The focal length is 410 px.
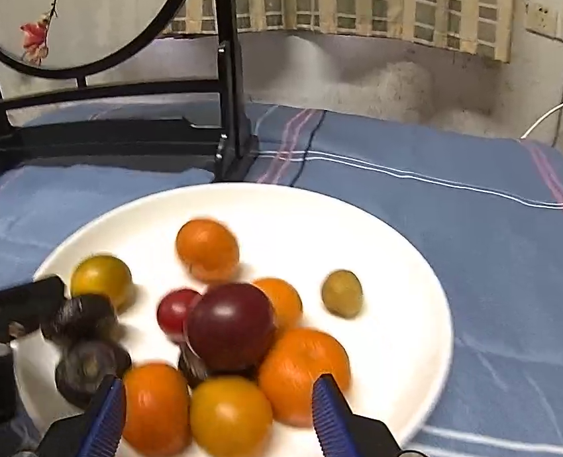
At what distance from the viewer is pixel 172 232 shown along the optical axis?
0.309 meters

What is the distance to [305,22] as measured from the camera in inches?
36.28

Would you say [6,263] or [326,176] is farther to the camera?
[326,176]

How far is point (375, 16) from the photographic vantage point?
84.3cm

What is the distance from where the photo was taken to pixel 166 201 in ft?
1.038

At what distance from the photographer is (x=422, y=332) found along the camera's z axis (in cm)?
21.6

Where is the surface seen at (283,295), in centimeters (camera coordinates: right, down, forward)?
(0.1, 3.6, 21.7)

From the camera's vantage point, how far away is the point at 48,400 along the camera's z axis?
0.163 m

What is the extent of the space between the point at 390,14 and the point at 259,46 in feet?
1.139

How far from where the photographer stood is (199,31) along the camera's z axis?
86.2 cm

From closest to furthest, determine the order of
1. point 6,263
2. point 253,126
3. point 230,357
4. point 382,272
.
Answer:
point 230,357, point 382,272, point 6,263, point 253,126

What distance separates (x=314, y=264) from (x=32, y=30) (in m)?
0.390

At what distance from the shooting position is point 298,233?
31.0 cm

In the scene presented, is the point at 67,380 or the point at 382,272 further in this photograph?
the point at 382,272

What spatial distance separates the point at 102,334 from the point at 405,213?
0.917 ft

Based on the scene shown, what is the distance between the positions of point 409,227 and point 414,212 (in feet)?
0.096

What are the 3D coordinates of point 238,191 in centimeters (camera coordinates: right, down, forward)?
(-3.4, -3.0, 32.9)

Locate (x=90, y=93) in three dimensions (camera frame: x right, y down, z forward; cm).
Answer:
(-19.9, -15.2, 39.0)

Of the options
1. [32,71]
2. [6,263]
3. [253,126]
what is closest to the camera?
[6,263]

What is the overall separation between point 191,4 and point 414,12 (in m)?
0.489

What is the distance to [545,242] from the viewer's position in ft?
1.086

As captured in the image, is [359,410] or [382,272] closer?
[359,410]

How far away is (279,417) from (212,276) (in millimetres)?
107
